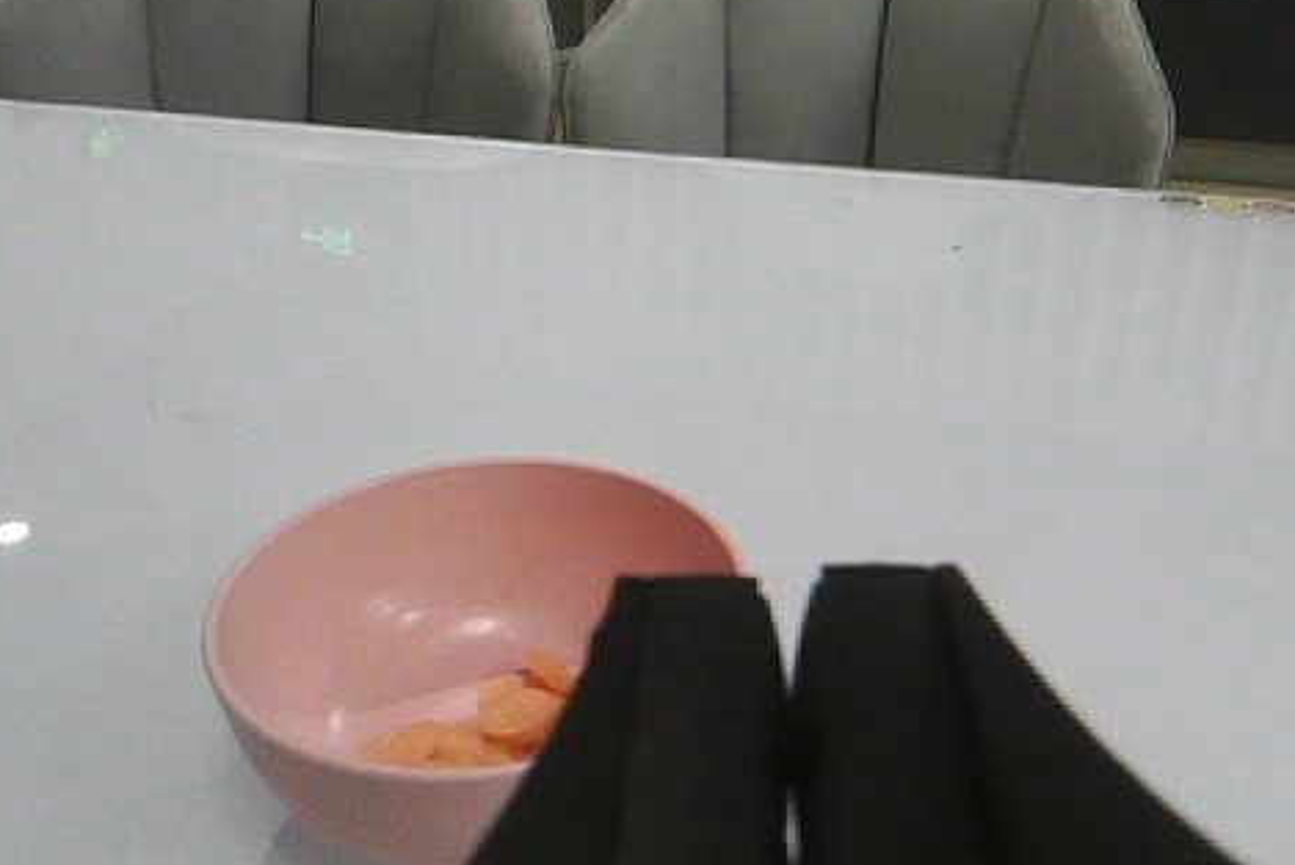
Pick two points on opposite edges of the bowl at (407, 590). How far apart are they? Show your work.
True size ≈ 12.7 cm
Edges: (274, 792), (583, 464)
Size in pixels = sqrt((583 - 274)^2 + (792 - 464)^2) = 451 px
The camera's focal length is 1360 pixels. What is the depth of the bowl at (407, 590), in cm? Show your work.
Distance from the camera = focal length * true size / size in pixels = 1360 * 12.7 / 451 = 38.3 cm
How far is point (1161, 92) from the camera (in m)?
1.02
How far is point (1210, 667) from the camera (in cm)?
42.8
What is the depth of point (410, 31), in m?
1.18
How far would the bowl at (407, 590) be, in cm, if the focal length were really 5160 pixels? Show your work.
Distance from the camera = focal length * true size / size in pixels = 5160 * 12.7 / 451 = 145.3 cm
